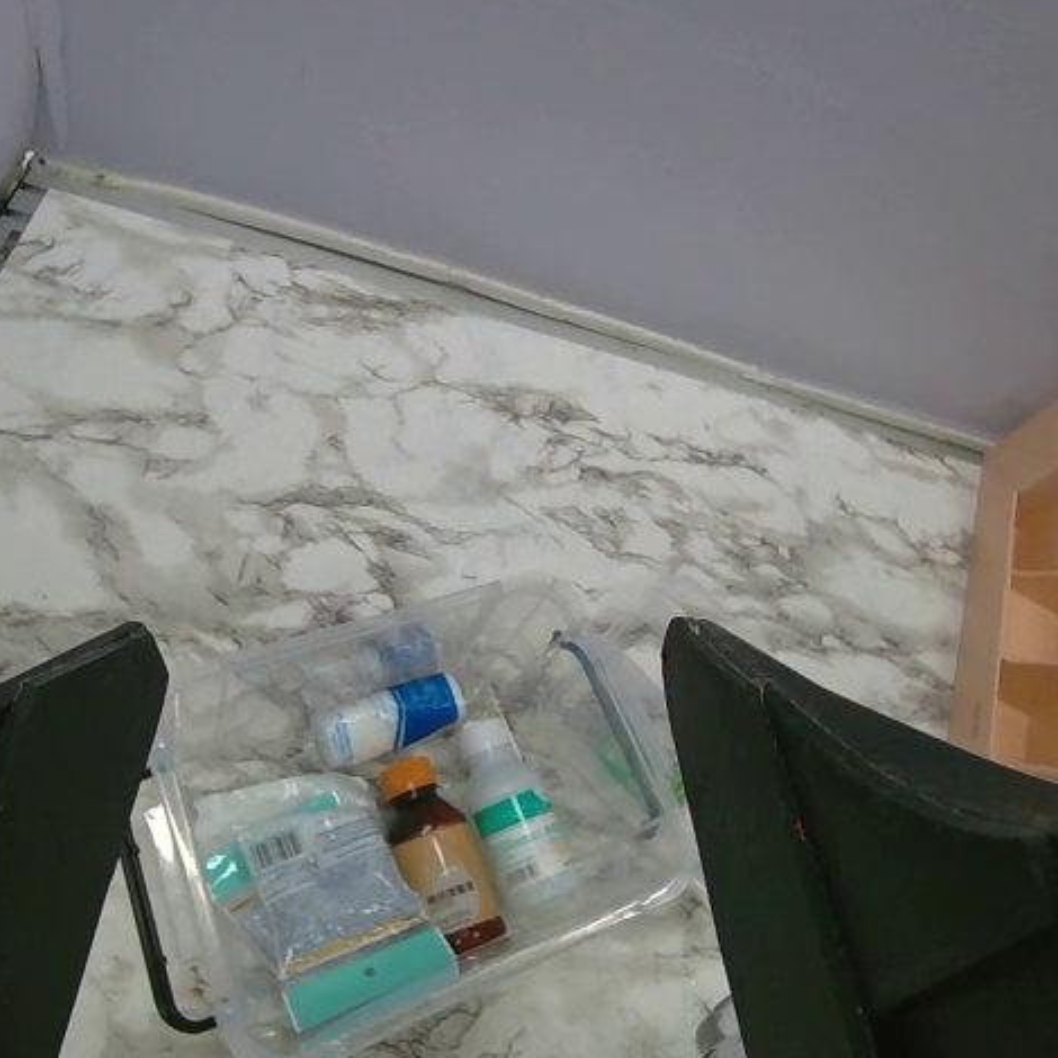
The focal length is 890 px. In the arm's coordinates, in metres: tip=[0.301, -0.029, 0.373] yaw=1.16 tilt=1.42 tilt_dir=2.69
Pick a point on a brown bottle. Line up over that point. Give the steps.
Brown bottle: pixel (428, 834)
Where the gripper would land: (258, 912)
Error right in the picture ≈ 0.080 m
Error up in the picture ≈ 0.038 m
Picture right, in the arm's axes = (cos(yaw), sin(yaw)) = (cos(1.16), sin(1.16)) = (0.399, 0.917)
Picture up, in the arm's axes = (-sin(yaw), cos(yaw)) = (-0.917, 0.399)
Move = error right × picture right + error up × picture up = 0.080 × (0.399, 0.917) + 0.038 × (-0.917, 0.399) = (-0.003, 0.089) m
New position = tip + move = (0.301, -0.029) + (-0.003, 0.089) = (0.298, 0.060) m
Distance to move = √((-0.003)² + 0.089²) = 0.089 m
Lined up already (within 0.02 m)? 0.089 ≥ 0.02, so no
